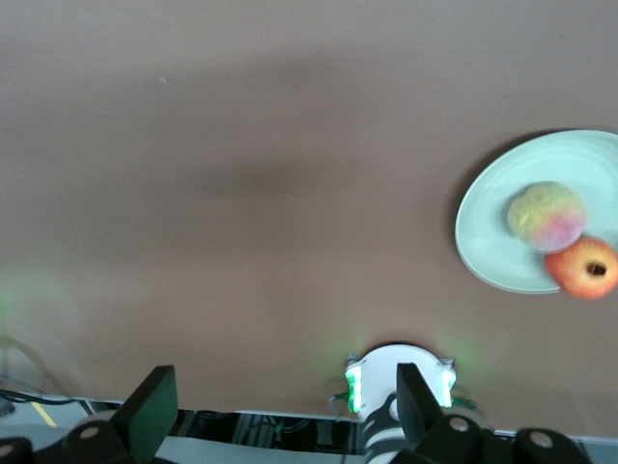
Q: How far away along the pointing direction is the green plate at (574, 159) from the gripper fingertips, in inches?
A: 11 inches
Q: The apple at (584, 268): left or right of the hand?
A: Right
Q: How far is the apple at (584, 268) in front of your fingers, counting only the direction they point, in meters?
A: 0.26 meters
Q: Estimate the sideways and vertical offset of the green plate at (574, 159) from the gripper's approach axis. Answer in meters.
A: Right: 0.32 meters, up: 0.11 meters
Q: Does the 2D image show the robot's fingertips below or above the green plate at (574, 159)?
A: Below
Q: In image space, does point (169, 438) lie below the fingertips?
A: Yes
